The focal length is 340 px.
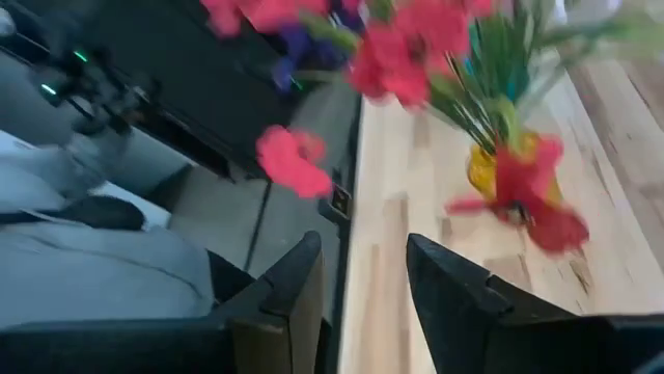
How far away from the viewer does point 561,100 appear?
1.280 feet

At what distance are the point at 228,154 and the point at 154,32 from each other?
928 mm

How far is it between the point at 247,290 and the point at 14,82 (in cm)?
341.1

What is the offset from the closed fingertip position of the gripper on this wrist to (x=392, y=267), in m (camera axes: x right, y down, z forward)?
(0.059, 0.083, 0.316)

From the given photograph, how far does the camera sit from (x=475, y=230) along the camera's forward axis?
379 millimetres

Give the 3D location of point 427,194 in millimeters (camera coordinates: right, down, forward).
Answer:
(120, 10, 448)

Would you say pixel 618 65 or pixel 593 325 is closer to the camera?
pixel 593 325

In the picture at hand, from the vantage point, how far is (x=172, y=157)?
353.6 centimetres

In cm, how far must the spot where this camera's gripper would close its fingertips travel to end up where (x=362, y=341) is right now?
33.4

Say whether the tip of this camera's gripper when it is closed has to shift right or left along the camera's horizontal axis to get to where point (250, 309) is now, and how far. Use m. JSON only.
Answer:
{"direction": "left", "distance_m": 0.026}

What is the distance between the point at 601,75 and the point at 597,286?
0.242m

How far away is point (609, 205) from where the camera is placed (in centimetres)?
30.5

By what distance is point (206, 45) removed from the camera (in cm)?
234.8

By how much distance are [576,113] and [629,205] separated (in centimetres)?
12.4

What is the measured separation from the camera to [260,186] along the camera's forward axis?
8.588ft

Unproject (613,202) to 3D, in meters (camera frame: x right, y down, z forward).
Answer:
(0.253, 0.014, 0.305)

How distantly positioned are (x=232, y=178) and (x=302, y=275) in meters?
3.121

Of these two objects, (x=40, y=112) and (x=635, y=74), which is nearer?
(x=635, y=74)

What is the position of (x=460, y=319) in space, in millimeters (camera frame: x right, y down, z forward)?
(26, 28, 70)

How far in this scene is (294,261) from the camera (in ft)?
0.273

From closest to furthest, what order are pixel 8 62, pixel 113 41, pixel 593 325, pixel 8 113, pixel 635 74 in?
pixel 593 325 → pixel 635 74 → pixel 113 41 → pixel 8 62 → pixel 8 113

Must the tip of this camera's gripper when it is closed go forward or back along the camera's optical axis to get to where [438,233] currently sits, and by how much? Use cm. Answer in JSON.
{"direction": "forward", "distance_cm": 29.8}

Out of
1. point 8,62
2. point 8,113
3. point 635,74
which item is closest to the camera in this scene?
point 635,74

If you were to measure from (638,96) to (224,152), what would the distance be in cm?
252.7

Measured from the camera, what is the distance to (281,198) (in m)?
2.355

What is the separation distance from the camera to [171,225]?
11.288 ft
